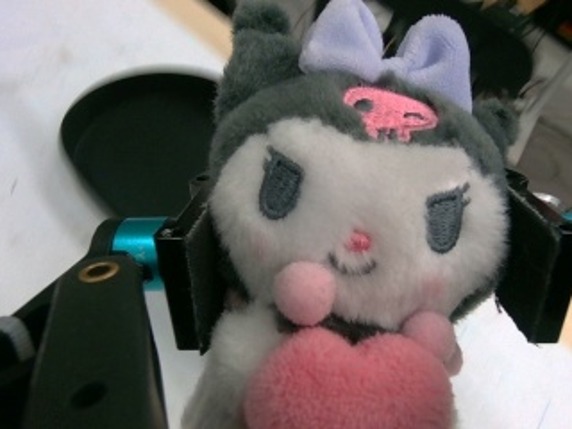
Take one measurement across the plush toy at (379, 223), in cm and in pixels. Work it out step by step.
Real size ≈ 6.6 cm
Endpoints: (207, 206), (504, 237)
Size in pixels = √((504 − 207)² + (237 − 206)²) = 299 px
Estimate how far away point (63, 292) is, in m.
0.064
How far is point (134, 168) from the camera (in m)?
0.305
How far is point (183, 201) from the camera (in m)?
0.295
